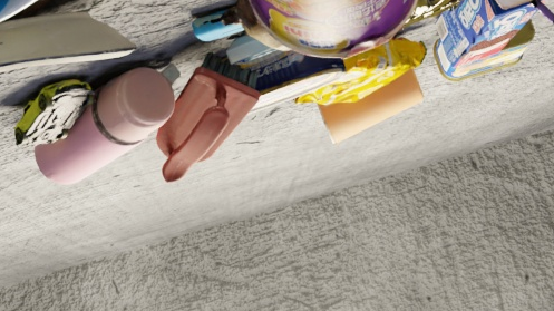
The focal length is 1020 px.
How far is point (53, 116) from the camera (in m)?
0.92
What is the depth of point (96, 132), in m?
0.95
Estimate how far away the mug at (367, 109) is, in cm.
123.5
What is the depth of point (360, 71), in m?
1.10
